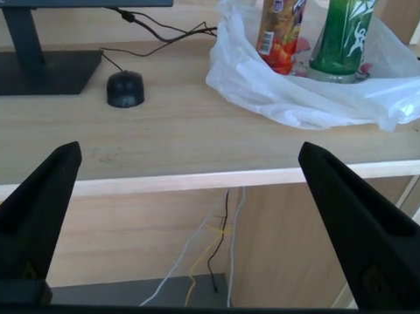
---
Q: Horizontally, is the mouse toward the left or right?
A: left
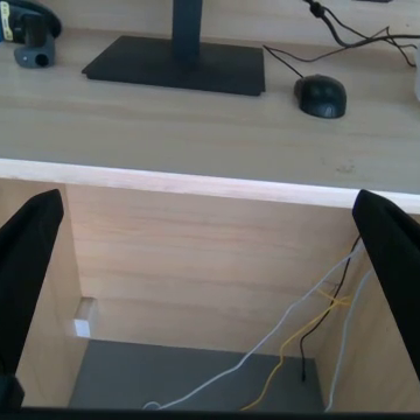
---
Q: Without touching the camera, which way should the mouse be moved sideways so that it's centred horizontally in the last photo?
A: left
